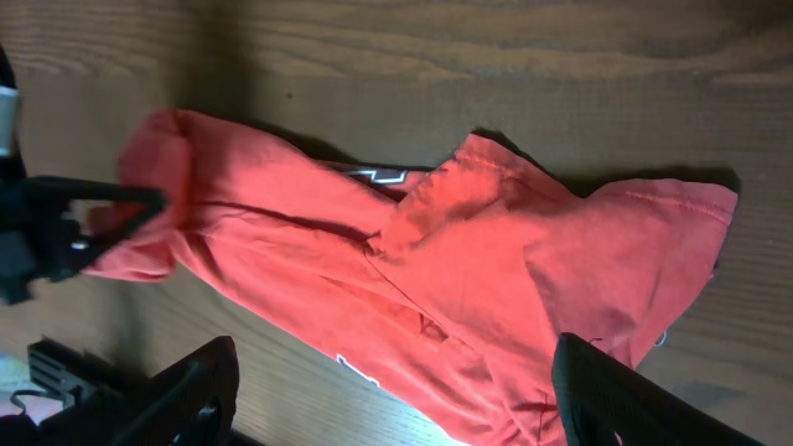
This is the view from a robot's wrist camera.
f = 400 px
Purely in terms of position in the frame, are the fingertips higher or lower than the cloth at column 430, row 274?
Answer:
In the frame, the fingertips appear lower than the cloth at column 430, row 274.
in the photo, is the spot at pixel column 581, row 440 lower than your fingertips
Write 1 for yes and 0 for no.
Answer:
1.
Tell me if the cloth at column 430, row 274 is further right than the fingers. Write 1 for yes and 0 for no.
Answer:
1
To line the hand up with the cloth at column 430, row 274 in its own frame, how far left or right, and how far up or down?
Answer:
It's 2.5 centimetres right and 8.0 centimetres down.
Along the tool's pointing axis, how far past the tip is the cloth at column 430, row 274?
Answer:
17.0 centimetres more.
